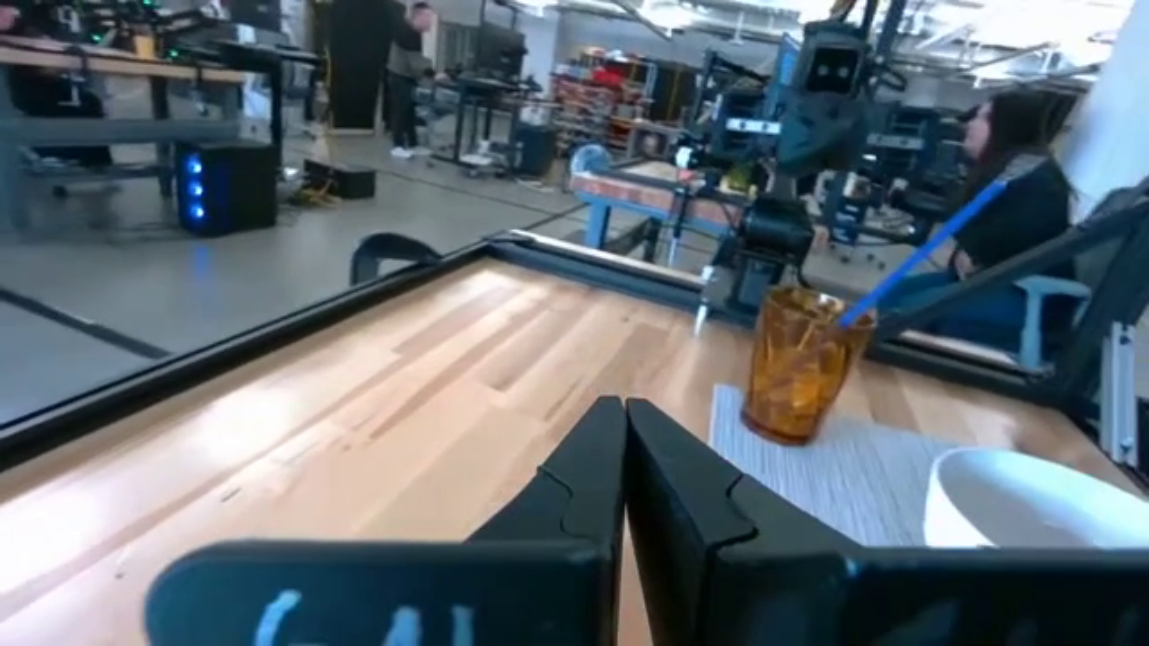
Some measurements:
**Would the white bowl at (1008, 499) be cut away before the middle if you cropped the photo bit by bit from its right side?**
yes

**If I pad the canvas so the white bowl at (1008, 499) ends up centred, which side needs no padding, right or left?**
left

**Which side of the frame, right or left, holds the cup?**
right

